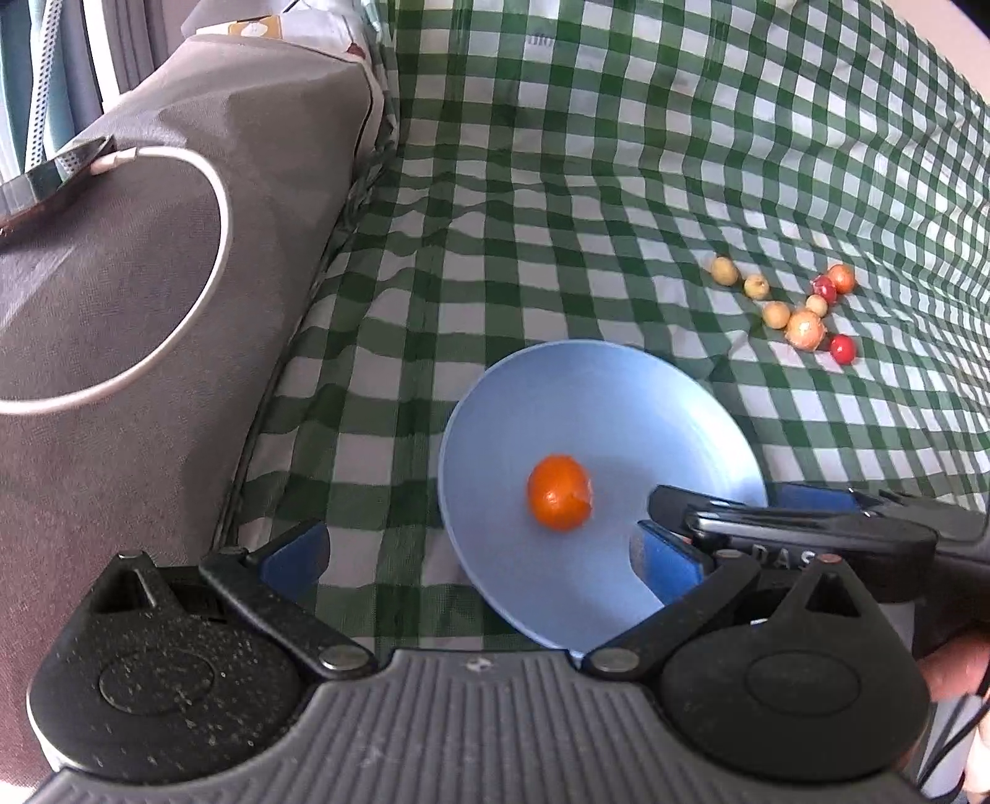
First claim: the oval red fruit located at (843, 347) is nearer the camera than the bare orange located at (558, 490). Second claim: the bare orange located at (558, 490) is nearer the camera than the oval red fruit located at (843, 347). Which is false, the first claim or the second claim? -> the first claim
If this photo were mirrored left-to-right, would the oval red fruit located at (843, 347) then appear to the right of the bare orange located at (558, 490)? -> no
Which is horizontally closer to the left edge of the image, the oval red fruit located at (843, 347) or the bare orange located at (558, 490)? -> the bare orange
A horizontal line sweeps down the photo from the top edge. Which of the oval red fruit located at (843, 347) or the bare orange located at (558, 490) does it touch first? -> the oval red fruit
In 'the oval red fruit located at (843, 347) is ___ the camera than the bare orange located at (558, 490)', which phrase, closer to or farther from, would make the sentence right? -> farther from
